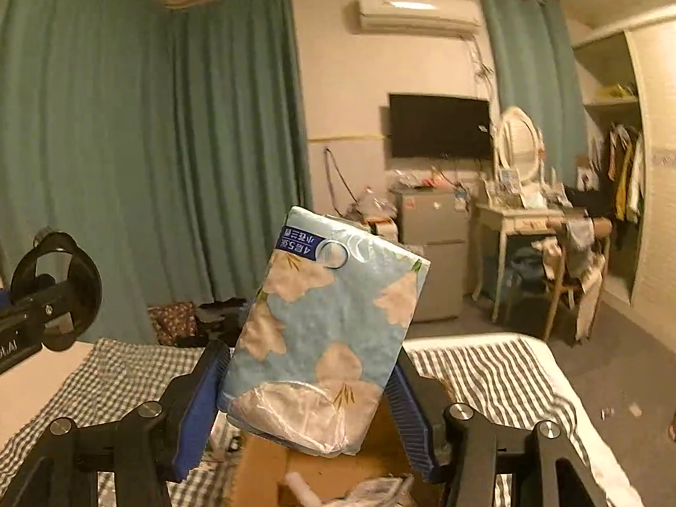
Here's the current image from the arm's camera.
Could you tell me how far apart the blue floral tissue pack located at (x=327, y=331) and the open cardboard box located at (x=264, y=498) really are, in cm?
32.5
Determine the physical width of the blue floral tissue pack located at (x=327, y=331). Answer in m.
0.048
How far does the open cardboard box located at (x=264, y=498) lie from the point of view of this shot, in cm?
29.6
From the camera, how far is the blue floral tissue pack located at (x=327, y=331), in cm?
9.5
